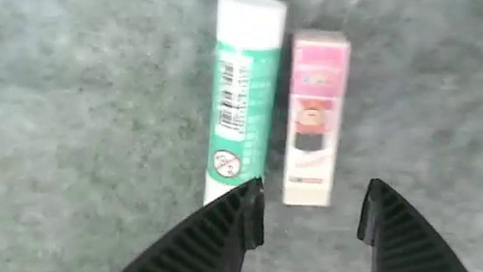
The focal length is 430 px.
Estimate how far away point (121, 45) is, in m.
0.154
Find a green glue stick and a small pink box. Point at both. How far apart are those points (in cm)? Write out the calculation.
Green glue stick: at (243, 134), depth: about 14.8 cm
Small pink box: at (314, 121), depth: about 14.3 cm
Difference across the image: about 2.4 cm
Depth difference = 14.8 - 14.3 = 0.5 cm
Total distance = sqrt(difference across the image^2 + depth difference^2) = sqrt(2.4^2 + 0.5^2) = 2.5 cm
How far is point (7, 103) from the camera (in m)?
0.164
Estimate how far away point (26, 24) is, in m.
0.152
